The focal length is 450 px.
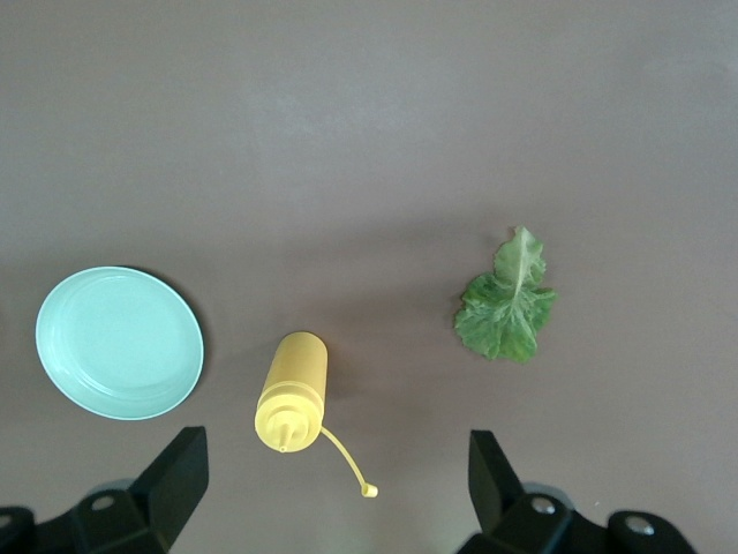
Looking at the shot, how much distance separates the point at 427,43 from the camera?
488 millimetres

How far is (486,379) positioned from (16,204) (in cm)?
61.2

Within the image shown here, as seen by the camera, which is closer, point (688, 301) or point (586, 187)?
point (586, 187)

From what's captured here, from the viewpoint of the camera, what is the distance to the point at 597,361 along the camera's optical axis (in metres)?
0.59

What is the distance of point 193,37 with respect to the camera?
48.1 centimetres

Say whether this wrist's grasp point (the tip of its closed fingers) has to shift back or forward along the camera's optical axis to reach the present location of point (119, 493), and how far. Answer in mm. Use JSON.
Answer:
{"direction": "back", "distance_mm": 51}

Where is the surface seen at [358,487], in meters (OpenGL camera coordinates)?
(-0.019, -0.293, -0.623)

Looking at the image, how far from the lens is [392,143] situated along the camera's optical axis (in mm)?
513

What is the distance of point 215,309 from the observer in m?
0.56

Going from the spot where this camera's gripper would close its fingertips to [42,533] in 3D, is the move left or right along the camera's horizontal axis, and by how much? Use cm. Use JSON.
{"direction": "left", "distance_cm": 6.5}

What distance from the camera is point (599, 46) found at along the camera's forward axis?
0.49m

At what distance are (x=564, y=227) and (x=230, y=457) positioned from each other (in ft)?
1.74

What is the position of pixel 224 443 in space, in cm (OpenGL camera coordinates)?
(-20.0, -22.3, -60.1)

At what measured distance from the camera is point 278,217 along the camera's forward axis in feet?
1.74

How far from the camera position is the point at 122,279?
53.0cm

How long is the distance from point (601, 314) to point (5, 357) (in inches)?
30.09

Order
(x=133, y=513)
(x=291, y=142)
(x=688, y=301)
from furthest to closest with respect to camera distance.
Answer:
(x=688, y=301) → (x=291, y=142) → (x=133, y=513)

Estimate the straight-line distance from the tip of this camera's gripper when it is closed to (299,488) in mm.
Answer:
522

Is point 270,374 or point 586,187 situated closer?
point 270,374

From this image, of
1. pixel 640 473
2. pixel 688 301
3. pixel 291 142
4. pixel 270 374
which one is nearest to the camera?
pixel 270 374

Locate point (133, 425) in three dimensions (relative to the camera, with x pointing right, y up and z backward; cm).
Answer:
(-31.9, -19.5, -59.1)

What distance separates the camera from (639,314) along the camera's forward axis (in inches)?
22.54

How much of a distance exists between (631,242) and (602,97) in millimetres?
178

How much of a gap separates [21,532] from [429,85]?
50.5 cm

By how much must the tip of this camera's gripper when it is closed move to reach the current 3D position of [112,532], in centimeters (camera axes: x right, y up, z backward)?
(-4.5, 0.5, 6.9)

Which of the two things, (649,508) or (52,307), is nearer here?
(52,307)

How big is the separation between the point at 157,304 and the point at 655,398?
2.180 ft
